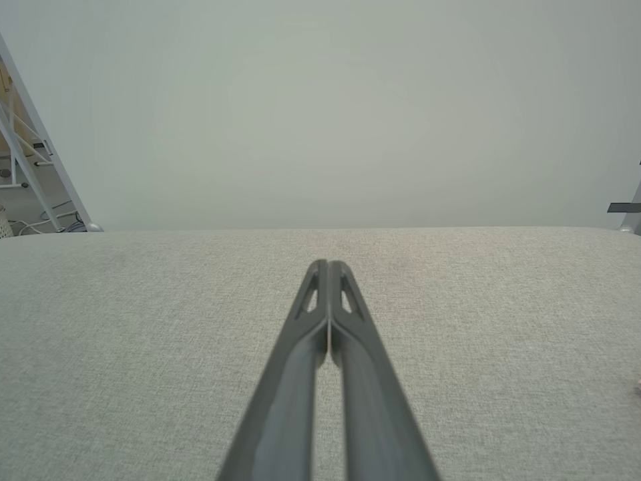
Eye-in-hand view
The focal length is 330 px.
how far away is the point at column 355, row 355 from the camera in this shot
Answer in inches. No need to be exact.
3 inches

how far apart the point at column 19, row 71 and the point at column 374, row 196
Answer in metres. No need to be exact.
0.76 metres

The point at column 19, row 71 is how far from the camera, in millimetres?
621 millimetres

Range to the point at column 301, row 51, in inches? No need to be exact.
21 inches

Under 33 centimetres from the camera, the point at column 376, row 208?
no

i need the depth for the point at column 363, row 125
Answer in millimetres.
581 millimetres

